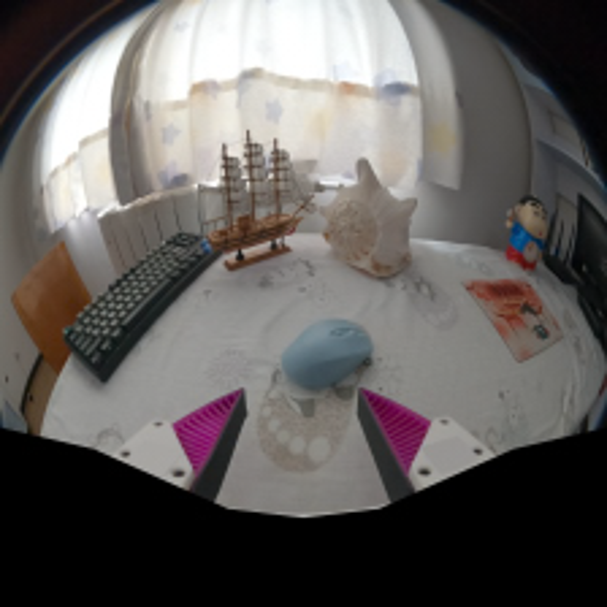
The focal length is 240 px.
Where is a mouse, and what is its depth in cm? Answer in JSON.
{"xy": [326, 353], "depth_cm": 22.8}
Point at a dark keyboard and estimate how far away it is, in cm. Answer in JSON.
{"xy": [109, 326], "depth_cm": 23.3}
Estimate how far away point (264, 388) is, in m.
0.226
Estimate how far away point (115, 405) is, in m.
0.182
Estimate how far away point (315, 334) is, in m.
0.240
